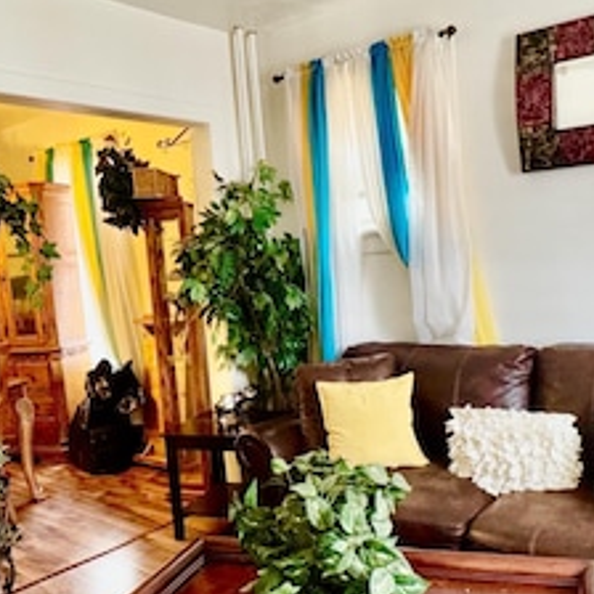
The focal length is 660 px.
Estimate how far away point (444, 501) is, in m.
2.234
